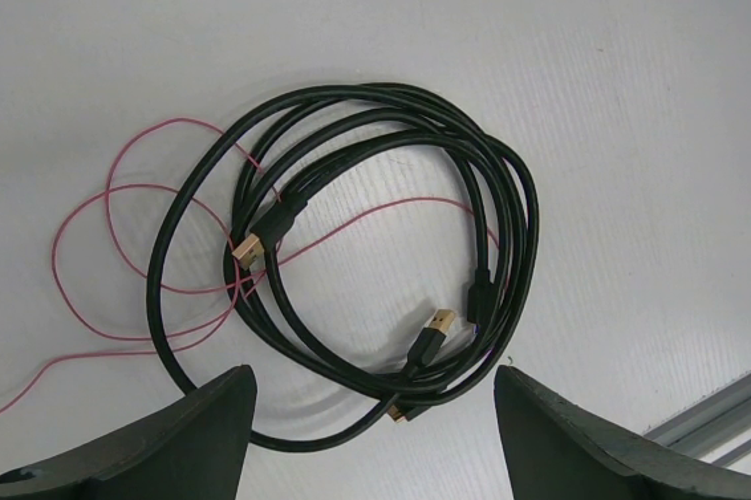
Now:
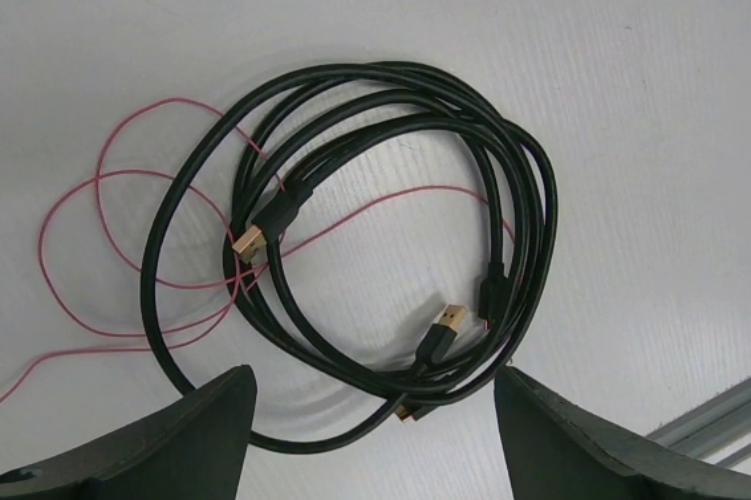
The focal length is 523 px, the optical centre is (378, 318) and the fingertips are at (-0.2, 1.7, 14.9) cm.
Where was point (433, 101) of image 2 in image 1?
[419, 118]
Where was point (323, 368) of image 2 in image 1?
[319, 370]
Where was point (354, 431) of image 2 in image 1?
[350, 430]
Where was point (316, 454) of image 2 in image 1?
[313, 452]
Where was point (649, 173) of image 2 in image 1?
[627, 184]
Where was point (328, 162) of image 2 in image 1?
[321, 175]
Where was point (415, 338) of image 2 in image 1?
[407, 342]
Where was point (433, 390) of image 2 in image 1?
[425, 390]
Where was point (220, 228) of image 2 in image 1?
[221, 238]
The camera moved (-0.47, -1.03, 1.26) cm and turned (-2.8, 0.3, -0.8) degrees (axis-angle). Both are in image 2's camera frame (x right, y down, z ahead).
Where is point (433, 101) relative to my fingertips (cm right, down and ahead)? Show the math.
Same point in image 1: (419, 118)
Lens distortion: small
With the camera's turn undone = (419, 118) rotated by (2.8, -0.3, 0.8) degrees = (420, 89)
Parallax in x = 420 - 433 = -13 px
Pixels from centre = 420 - 378 = 42 px
Depth = (focal length * move right - pixels from centre * move ahead) / parallax = (523 * (-0.47) - 42 * 1.26) / (-13) = (-245.81 - 52.92) / (-13) = -298.73 / (-13) = 23.0 cm
Right of the camera = (x - centre x) * depth / focal length = (433 - 378) * 23.0 / 523 = 2.4 cm
Down from the camera = (y - centre y) * depth / focal length = (101 - 318) * 23.0 / 523 = -9.5 cm
From the fingertips = (right, down, depth) - fingertips = (2.4, -9.5, 23.0) - (-0.2, 1.7, 14.9) = (2.6, -11.2, 8.1) cm
If I closed now, would that point be between the fingertips? no
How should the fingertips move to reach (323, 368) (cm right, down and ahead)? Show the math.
Same point in image 1: (319, 370)
Lens distortion: small
With the camera's turn undone = (319, 370) rotated by (2.8, -0.3, 0.8) degrees = (316, 343)
Parallax in y = 343 - 368 = -25 px
Pixels from centre = 343 - 318 = 25 px
Depth = (focal length * move down - pixels from centre * move ahead) / parallax = (523 * (-1.03) - 25 * 1.26) / (-25) = (-538.69 - 31.5) / (-25) = -570.19 / (-25) = 22.8 cm
Right of the camera = (x - centre x) * depth / focal length = (323 - 378) * 22.8 / 523 = -2.4 cm
Down from the camera = (y - centre y) * depth / focal length = (368 - 318) * 22.8 / 523 = 2.2 cm
From the fingertips = (right, down, depth) - fingertips = (-2.4, 2.2, 22.8) - (-0.2, 1.7, 14.9) = (-2.2, 0.5, 7.9) cm
If I closed now, would that point be between the fingertips? no
